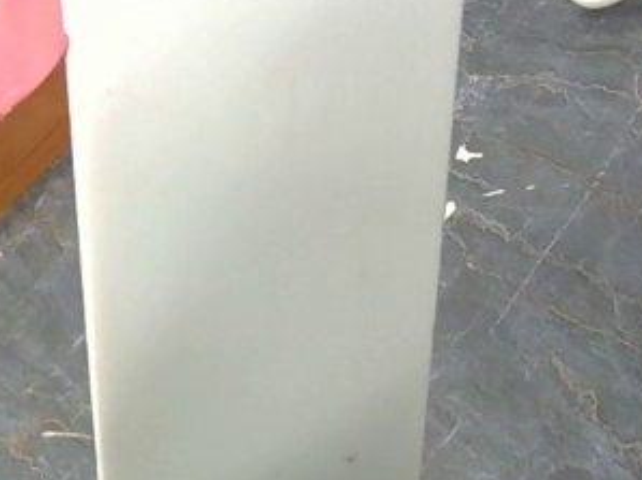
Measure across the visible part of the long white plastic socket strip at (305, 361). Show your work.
Actual size ≈ 3.0 cm
Opposite edges: (91, 361), (427, 361)
Apparent size = 427 - 91 = 336 px
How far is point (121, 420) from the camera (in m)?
0.09
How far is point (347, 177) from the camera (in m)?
0.08
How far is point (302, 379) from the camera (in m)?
0.09
